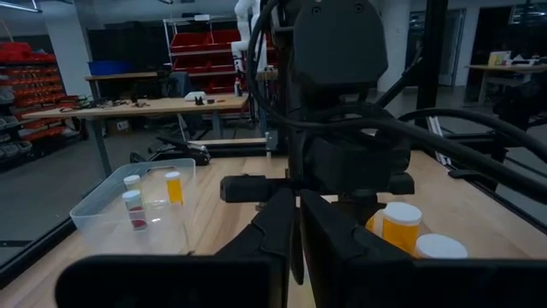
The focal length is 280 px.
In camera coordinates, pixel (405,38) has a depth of 4134 mm.
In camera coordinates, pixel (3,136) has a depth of 3414 mm.
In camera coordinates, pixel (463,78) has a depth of 4821 mm.
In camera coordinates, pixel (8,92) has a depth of 3432 mm.
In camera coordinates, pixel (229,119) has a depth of 3623 mm.
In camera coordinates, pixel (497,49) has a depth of 4384 mm.
